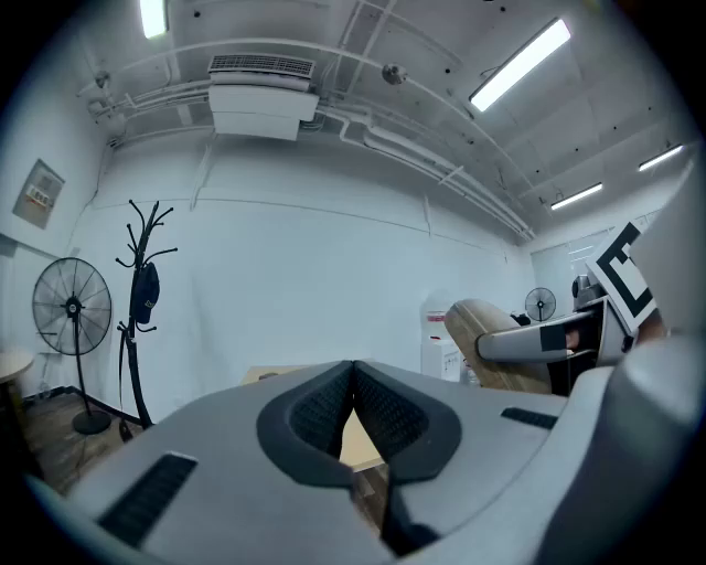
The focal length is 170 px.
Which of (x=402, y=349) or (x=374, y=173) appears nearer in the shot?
(x=402, y=349)

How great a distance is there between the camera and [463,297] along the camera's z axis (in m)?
2.268

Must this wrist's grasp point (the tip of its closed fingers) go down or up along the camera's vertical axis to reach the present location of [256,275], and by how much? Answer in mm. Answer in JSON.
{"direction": "up", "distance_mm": 104}

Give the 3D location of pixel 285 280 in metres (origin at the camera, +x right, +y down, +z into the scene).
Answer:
(-0.612, -0.002, 1.427)

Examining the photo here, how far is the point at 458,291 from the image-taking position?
223.4 centimetres

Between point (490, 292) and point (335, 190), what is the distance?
3147 mm

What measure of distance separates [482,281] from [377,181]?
96.56 inches

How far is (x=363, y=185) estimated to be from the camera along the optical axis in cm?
194.4

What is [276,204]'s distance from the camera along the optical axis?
150.6 cm

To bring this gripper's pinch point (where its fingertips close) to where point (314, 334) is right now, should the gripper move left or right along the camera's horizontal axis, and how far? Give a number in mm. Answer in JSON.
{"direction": "left", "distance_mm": 356}

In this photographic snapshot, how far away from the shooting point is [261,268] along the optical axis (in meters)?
1.368

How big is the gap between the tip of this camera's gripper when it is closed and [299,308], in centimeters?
142.0

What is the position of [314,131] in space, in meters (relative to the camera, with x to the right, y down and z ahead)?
(-0.460, -1.772, 1.564)

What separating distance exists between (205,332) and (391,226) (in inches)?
86.81

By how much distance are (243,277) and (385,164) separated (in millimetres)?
2401

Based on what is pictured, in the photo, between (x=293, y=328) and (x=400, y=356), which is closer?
(x=293, y=328)

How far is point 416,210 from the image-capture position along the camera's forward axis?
220.9cm

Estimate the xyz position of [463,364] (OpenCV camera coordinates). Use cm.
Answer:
(132.7, 101.1, 168.0)

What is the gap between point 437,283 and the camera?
6.869 feet

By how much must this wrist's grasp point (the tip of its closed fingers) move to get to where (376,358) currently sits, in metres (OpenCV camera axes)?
(0.225, 0.732, 1.493)

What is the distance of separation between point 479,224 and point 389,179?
2.243 m

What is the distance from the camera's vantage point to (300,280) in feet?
4.847

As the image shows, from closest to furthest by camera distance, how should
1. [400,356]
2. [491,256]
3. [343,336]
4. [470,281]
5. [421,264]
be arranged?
[343,336] < [400,356] < [421,264] < [470,281] < [491,256]

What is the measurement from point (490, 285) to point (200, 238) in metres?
4.274

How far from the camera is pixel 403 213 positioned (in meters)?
2.093

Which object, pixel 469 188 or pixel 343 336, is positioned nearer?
pixel 343 336

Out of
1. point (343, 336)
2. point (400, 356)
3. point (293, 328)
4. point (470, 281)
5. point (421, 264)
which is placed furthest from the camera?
point (470, 281)
